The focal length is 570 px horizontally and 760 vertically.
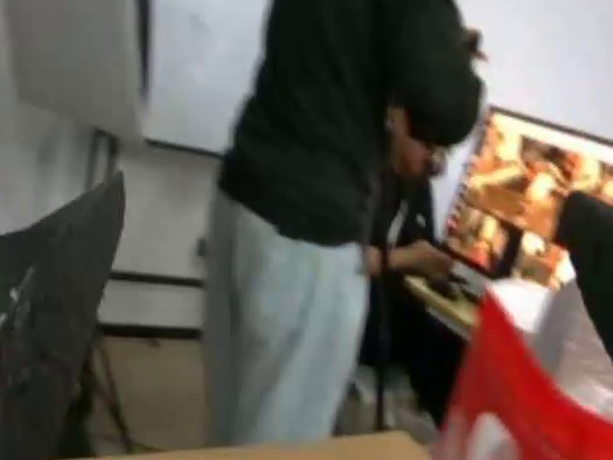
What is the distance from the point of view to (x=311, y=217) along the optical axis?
1140 millimetres

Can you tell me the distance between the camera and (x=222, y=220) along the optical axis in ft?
4.182

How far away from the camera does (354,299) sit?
48.24 inches

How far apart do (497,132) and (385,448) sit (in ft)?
4.165

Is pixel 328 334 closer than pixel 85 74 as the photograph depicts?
Yes

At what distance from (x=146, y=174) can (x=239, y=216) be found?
5.609 feet

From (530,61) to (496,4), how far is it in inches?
16.14

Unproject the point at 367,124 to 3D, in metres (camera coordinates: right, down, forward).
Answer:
(0.121, -0.160, 1.149)

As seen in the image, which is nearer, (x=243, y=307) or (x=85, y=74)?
(x=243, y=307)

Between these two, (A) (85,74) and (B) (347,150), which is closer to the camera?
(B) (347,150)

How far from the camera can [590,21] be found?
380.9 centimetres

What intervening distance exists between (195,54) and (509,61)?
2.048m

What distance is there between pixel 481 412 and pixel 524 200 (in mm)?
1482

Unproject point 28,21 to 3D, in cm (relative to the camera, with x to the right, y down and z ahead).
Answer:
(-80.5, -45.2, 161.1)

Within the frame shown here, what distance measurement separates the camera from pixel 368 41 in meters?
1.102

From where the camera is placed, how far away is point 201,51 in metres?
2.608

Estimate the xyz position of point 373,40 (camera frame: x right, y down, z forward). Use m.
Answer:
(0.129, -0.278, 1.105)

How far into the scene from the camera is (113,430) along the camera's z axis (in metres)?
2.178

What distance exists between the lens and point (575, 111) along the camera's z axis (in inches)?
153.58

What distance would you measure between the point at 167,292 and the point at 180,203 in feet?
1.156

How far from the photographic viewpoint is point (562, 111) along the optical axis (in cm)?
383.3
